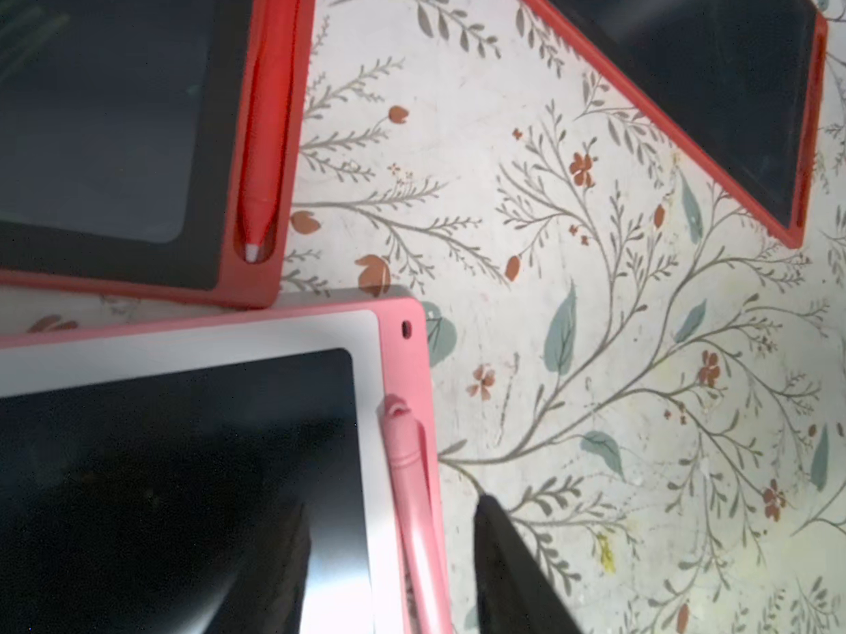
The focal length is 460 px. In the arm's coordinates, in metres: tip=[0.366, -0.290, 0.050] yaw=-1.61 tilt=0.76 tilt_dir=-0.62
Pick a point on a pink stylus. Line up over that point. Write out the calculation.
Pink stylus: at (413, 523)
Spot straight below the gripper: (337, 479)
Offset right in the image: about 0.022 m
Offset up in the image: about -0.014 m
Image right, in the arm's axes = (cos(yaw), sin(yaw)) = (cos(-1.61), sin(-1.61)) = (-0.039, -0.999)
Image up, in the arm's axes = (-sin(yaw), cos(yaw)) = (0.999, -0.039)
Move = offset right * image right + offset up * image up = 0.022 * (-0.039, -0.999) + (-0.014) * (0.999, -0.039) = (-0.015, -0.021) m
Target = tip + move = (0.366, -0.290) + (-0.015, -0.021) = (0.351, -0.311) m
Length of the move = sqrt((-0.015)^2 + (-0.021)^2) = 0.026 m
Lined up already (within 0.02 m)? 0.026 >= 0.02, so no
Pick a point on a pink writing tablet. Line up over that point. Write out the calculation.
Pink writing tablet: at (17, 367)
Spot straight below the gripper: (337, 479)
Offset right in the image: about -0.069 m
Offset up in the image: about 0.028 m
Image right, in the arm's axes = (cos(yaw), sin(yaw)) = (cos(-1.61), sin(-1.61)) = (-0.039, -0.999)
Image up, in the arm's axes = (-sin(yaw), cos(yaw)) = (0.999, -0.039)
Move = offset right * image right + offset up * image up = -0.069 * (-0.039, -0.999) + 0.028 * (0.999, -0.039) = (0.031, 0.068) m
Target = tip + move = (0.366, -0.290) + (0.031, 0.068) = (0.397, -0.222) m
Length of the move = sqrt(0.031^2 + 0.068^2) = 0.075 m
Lined up already (within 0.02 m)? 0.075 >= 0.02, so no
